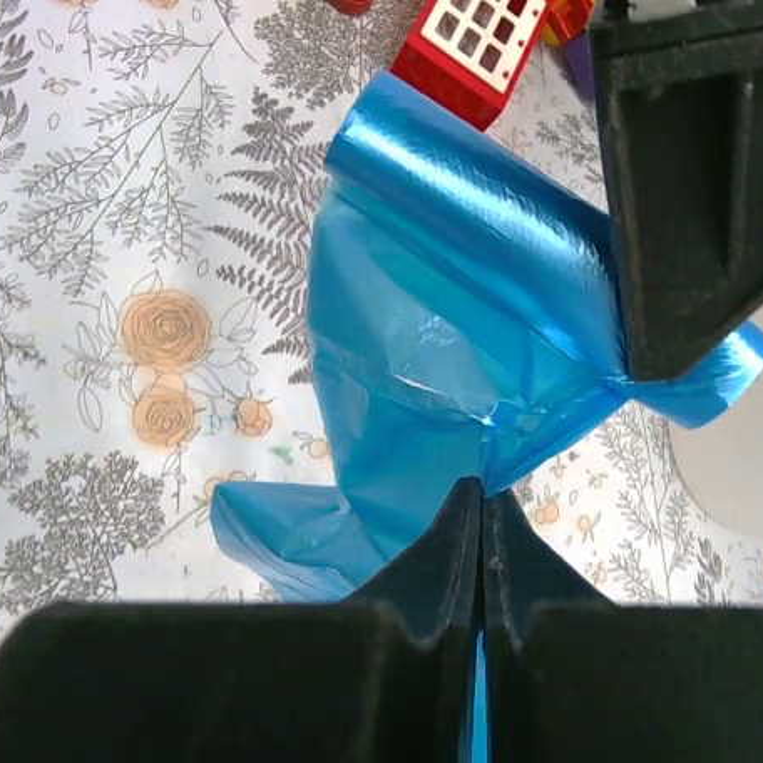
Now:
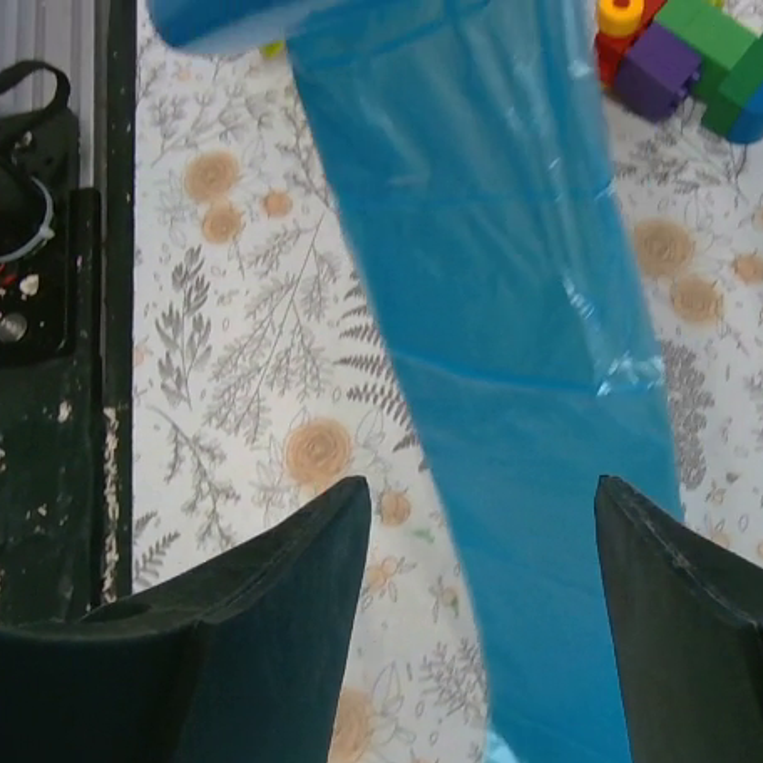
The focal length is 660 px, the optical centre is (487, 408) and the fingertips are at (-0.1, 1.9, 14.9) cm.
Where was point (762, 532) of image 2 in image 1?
[584, 508]
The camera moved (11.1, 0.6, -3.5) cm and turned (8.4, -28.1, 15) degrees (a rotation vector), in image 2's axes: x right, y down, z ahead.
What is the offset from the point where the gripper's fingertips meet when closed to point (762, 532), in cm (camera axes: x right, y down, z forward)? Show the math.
Match in image 1: (584, 508)
Lens distortion: small
Without the rotation = (584, 508) rotated by (-8.4, 28.1, -15) degrees = (1031, 561)
Shift in x = 1031 - 762 = 269 px
Pixels from centre = 1031 - 487 = 544 px
Depth = (focal length * move right - pixels from centre * move ahead) / shift = (660 * 11.1 - 544 * (-3.5)) / 269 = (7326 - (-1904)) / 269 = 9230 / 269 = 34.3 cm
Right of the camera = (x - centre x) * depth / focal length = (762 - 487) * 34.3 / 660 = 14.3 cm
Down from the camera = (y - centre y) * depth / focal length = (532 - 408) * 34.3 / 660 = 6.4 cm
Offset = (right, down, depth) - fingertips = (14.3, 6.4, 34.3) - (-0.1, 1.9, 14.9) = (14.4, 4.5, 19.4) cm
Would closing now pinch that exact spot? no
